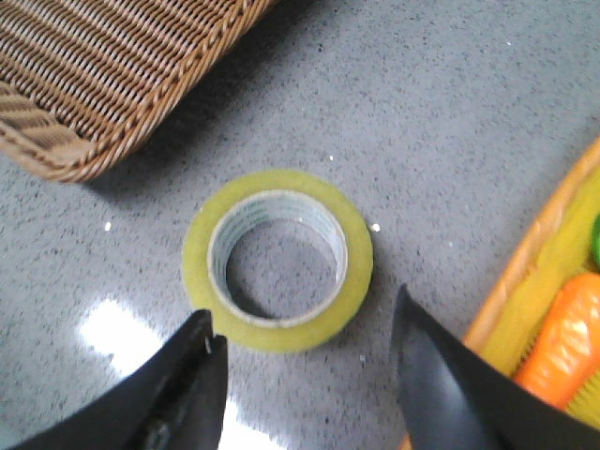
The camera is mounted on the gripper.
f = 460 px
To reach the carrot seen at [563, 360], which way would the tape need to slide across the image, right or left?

right

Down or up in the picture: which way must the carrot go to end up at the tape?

up

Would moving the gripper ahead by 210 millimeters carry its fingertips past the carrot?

yes

